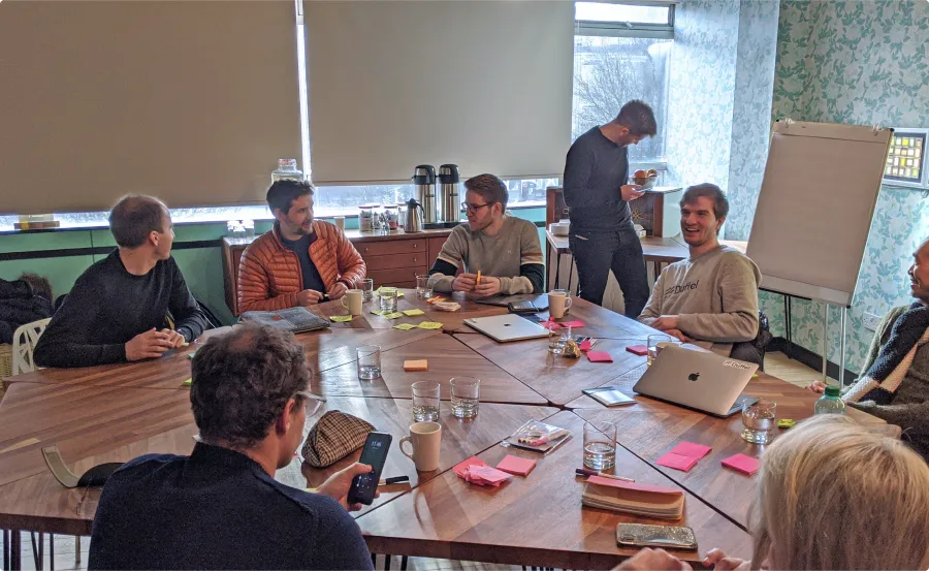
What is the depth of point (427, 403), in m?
1.88
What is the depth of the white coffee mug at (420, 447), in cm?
159.5
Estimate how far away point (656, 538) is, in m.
1.33
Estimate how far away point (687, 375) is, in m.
1.98
